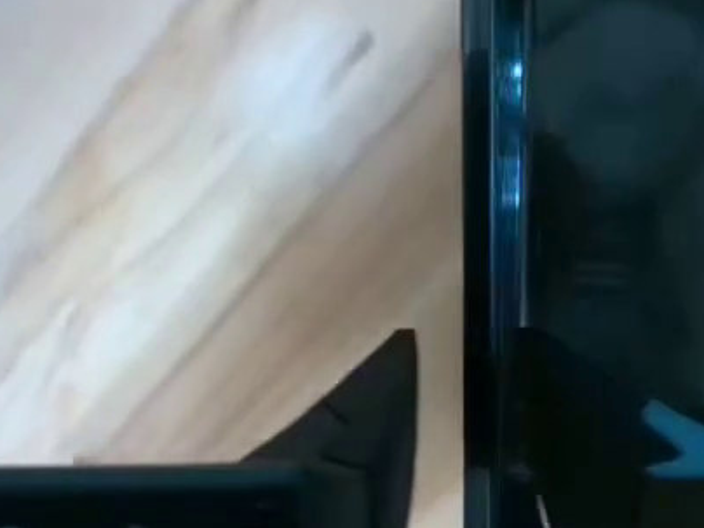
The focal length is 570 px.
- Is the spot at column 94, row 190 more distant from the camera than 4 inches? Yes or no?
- Yes.
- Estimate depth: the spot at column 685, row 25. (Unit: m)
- 0.116 meters.
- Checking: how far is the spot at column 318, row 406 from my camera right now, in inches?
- 2.9 inches.
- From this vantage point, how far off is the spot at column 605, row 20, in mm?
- 118 millimeters.
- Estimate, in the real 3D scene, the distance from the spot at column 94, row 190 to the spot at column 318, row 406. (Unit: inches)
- 4.1 inches.
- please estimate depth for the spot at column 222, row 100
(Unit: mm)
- 141 millimeters.
